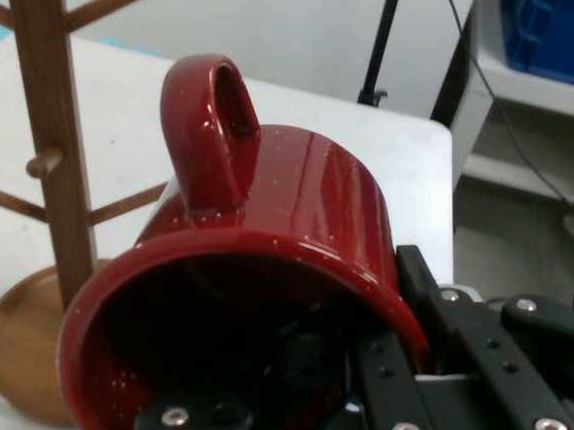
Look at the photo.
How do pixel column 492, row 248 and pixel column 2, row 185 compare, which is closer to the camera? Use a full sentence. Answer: Comparing pixel column 492, row 248 with pixel column 2, row 185, the nearer to the camera is pixel column 2, row 185.
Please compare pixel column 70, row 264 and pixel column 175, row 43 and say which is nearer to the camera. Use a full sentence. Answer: Looking at pixel column 70, row 264 and pixel column 175, row 43, the camera sits closer to pixel column 70, row 264.
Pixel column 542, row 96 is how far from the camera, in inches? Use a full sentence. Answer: From the viewpoint of this photo, pixel column 542, row 96 is 46.4 inches away.
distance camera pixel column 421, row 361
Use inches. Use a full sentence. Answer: From the lens, pixel column 421, row 361 is about 5.5 inches away.
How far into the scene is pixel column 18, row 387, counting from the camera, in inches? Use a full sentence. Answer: The range from the camera to pixel column 18, row 387 is 16.4 inches.
